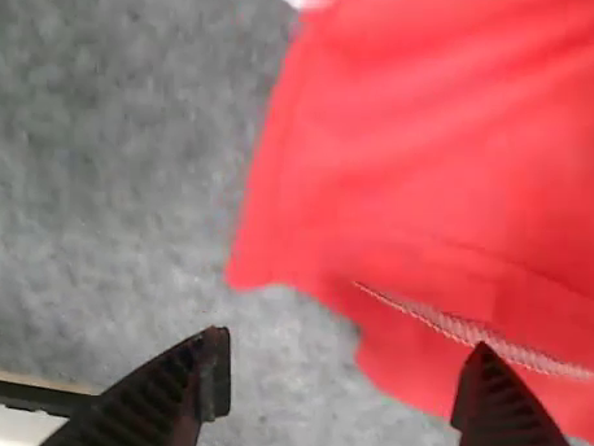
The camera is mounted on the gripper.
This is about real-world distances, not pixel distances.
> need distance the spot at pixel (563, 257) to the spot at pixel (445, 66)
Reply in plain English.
The distance from the spot at pixel (563, 257) to the spot at pixel (445, 66) is 2.5 inches.
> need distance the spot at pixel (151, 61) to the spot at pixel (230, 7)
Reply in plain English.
The distance from the spot at pixel (151, 61) to the spot at pixel (230, 7) is 0.9 inches.
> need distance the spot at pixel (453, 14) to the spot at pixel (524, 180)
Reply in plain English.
The distance from the spot at pixel (453, 14) to the spot at pixel (524, 180) is 1.8 inches.
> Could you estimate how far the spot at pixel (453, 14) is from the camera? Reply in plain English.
The spot at pixel (453, 14) is at a depth of 5.3 inches.
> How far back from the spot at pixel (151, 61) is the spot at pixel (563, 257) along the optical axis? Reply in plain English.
The spot at pixel (563, 257) sits deeper in the scene than the spot at pixel (151, 61), by 0.9 inches.
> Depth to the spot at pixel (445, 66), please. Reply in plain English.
From where the picture was taken, the spot at pixel (445, 66) is about 5.5 inches away.
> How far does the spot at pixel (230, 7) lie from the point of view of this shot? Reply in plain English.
Relative to the camera, the spot at pixel (230, 7) sits at a depth of 5.3 inches.
